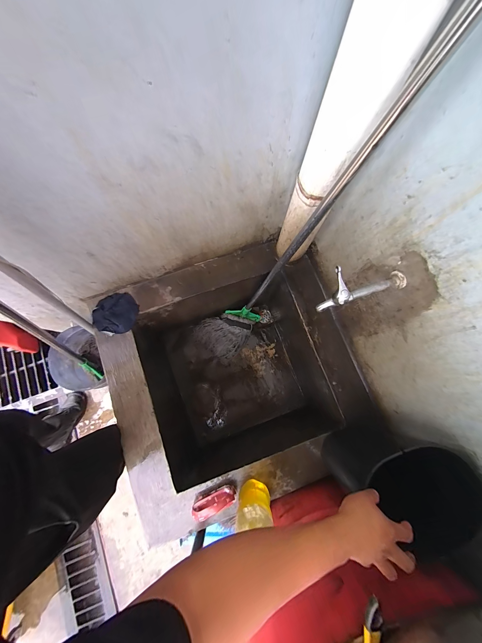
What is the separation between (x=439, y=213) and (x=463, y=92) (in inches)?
5.85

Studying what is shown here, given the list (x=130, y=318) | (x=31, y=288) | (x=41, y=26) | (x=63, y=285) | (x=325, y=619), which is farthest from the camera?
(x=130, y=318)

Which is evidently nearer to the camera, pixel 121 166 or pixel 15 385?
pixel 121 166

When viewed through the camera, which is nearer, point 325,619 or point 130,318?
point 325,619

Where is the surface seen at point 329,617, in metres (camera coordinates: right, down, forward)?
(0.148, 0.494, 0.399)

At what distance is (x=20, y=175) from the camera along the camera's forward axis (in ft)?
1.27

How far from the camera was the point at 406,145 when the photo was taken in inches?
15.99

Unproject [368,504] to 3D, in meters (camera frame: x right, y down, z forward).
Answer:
(0.208, 0.299, 0.389)

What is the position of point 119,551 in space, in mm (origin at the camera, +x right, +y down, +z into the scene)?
(-570, 1079, 1121)

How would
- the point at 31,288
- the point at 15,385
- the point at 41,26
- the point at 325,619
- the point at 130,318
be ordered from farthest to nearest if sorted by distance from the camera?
the point at 15,385 → the point at 130,318 → the point at 31,288 → the point at 325,619 → the point at 41,26

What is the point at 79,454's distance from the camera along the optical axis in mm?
616

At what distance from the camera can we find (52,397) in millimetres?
1253

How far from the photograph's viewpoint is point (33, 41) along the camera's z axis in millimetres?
258

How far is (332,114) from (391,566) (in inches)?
29.08

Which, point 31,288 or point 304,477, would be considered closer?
point 31,288

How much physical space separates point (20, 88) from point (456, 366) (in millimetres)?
793

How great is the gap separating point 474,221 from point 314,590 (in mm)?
701

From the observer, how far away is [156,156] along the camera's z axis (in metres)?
0.44

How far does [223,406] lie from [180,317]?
0.52 metres

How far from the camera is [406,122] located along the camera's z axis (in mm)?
391

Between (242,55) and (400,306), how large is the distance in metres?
0.54

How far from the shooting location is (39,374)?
1.27 meters

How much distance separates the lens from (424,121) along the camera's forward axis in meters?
0.37
